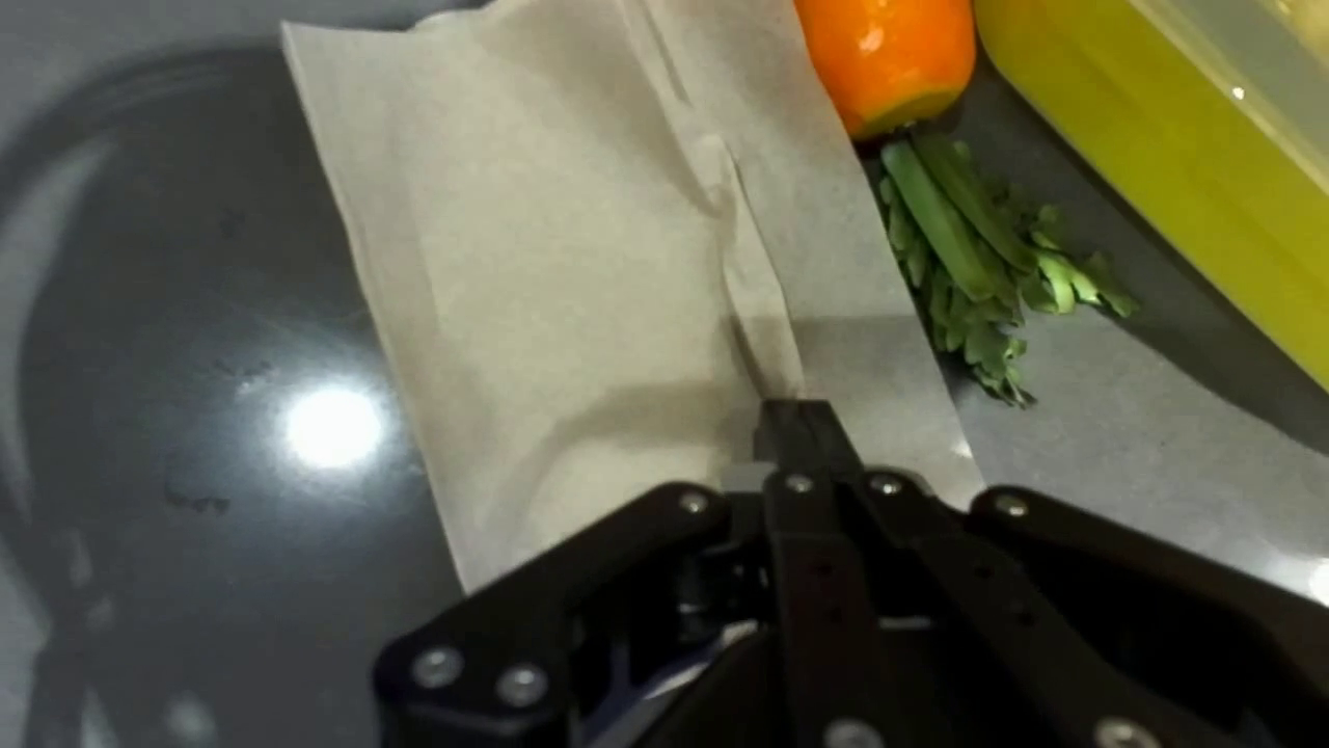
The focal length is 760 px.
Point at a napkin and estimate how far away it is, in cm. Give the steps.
Pixel: (560, 238)
Endpoints: (382, 345), (868, 184)
Size in pixels = √((868 - 382)² + (345 - 184)²) = 512 px
True size ≈ 11.7 cm
Distance from the camera = focal length × true size / size in pixels = 760 × 11.7 / 512 = 17.4 cm
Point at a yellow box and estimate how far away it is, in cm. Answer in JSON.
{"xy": [1153, 156], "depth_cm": 16.6}
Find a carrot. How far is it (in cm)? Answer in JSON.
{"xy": [887, 56], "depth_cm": 15.9}
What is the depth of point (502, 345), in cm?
18.0
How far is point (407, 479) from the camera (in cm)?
18.4
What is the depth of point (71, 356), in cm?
18.2
